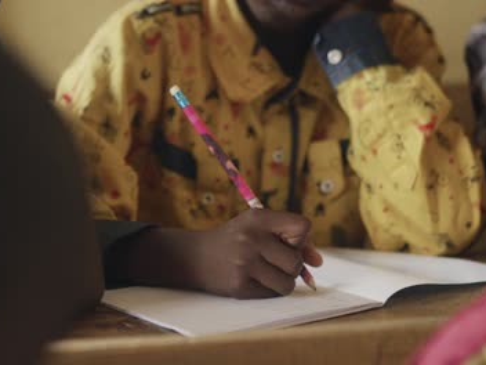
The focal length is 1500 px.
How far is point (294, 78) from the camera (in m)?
1.280
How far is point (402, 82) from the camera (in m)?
1.258
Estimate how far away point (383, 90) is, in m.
1.250
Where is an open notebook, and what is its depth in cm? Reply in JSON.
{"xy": [305, 303], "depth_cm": 100.8}
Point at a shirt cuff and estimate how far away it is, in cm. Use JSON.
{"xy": [351, 46], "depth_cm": 126.2}
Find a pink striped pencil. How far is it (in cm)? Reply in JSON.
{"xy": [225, 162], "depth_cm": 108.6}
